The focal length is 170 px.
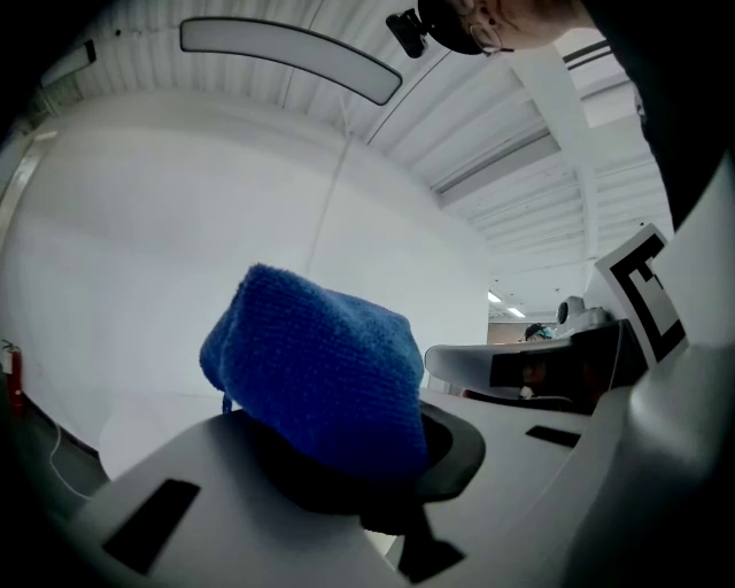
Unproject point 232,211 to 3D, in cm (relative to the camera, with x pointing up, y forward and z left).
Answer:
(40.8, 67.7, 65.8)

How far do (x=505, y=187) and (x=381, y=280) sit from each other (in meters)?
1.539

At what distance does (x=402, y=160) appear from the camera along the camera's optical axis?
1.280m

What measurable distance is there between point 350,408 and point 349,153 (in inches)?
58.63

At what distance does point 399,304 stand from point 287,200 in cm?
90.6

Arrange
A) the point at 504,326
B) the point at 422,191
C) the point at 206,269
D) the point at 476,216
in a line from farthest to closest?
the point at 504,326 → the point at 476,216 → the point at 422,191 → the point at 206,269

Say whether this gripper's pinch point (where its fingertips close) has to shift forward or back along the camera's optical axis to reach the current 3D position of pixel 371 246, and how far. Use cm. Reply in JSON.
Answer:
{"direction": "forward", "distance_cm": 94.7}

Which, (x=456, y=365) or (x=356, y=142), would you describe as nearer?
(x=456, y=365)

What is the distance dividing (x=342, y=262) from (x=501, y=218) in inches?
76.24

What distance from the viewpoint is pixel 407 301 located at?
3.759 ft

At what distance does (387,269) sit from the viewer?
1.097m

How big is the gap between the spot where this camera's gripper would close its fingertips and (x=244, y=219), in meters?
0.949

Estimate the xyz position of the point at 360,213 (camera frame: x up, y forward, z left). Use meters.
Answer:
(0.524, 1.045, 0.044)

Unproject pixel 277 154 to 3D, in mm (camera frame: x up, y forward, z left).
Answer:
(844, 803, 536)

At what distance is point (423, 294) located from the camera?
123.1 centimetres

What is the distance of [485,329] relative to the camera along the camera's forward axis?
5.512 ft

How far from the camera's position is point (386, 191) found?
46.72 inches

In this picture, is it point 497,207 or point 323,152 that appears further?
point 497,207

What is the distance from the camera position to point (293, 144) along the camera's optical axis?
0.857 meters

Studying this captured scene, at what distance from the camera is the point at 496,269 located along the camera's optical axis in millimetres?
2635

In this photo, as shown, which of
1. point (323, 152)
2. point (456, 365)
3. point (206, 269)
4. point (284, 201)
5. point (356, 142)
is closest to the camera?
point (456, 365)

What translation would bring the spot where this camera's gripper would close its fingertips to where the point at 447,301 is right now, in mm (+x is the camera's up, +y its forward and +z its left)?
(-1, 1258, -662)

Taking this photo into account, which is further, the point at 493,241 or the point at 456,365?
the point at 493,241

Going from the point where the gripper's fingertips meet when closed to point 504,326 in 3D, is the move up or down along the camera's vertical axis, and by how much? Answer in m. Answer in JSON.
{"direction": "down", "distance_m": 0.920}

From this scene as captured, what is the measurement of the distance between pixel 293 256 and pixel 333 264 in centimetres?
21.5

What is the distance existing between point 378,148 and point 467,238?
1286 mm

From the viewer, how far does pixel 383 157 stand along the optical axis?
4.025ft
